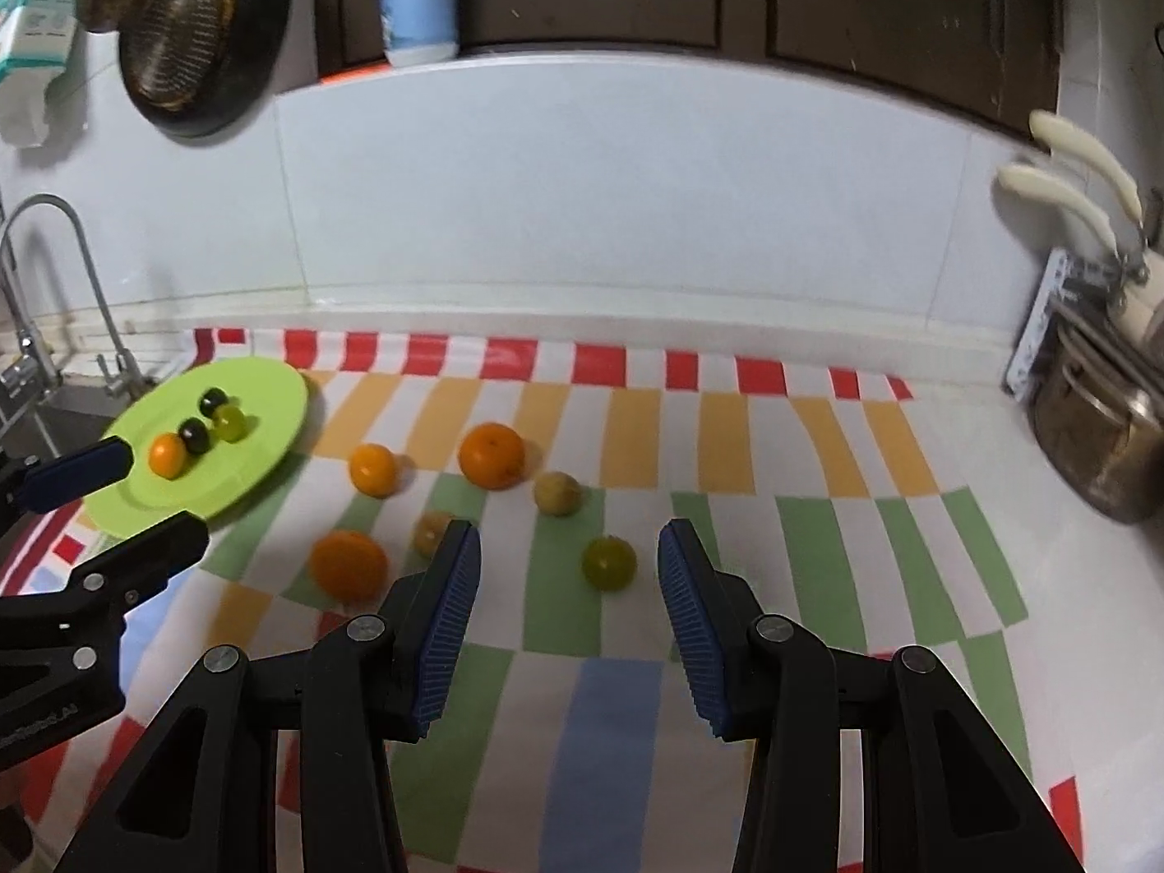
I'm curious, is the green fruit at x=609, y=565 wider than 2 in?
A) Yes
B) No
B) No
Measured from the camera's view, what's the offset of the striped cloth at x=727, y=440 from the green fruit at x=609, y=565 in left/right, up/down and forward/back?
A) left: 3.6 in, up: 2.1 in, forward: 4.1 in
B) right: 3.6 in, down: 2.1 in, forward: 4.1 in
C) right: 3.6 in, up: 2.1 in, forward: 4.1 in
D) left: 3.6 in, down: 2.1 in, forward: 4.1 in
C) right: 3.6 in, up: 2.1 in, forward: 4.1 in
